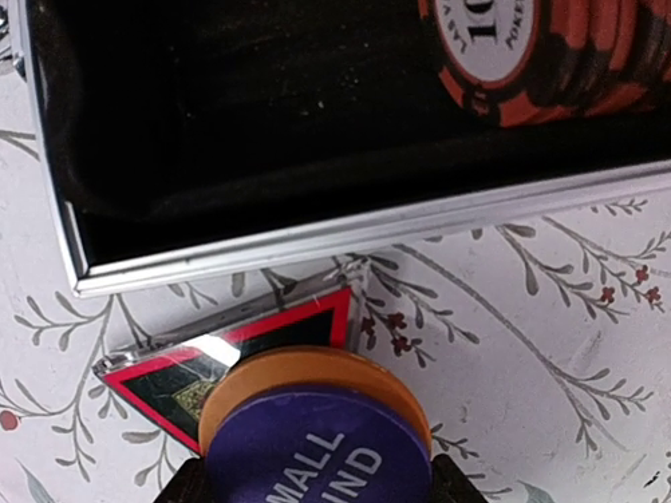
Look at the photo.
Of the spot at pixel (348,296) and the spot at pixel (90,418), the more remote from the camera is the spot at pixel (90,418).
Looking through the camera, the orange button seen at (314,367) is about 0.083m away.
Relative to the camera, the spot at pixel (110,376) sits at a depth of 0.091m.
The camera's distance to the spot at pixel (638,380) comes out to 0.092m.
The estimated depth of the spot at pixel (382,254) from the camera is 0.092m.
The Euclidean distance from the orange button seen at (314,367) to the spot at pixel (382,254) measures 0.026m.
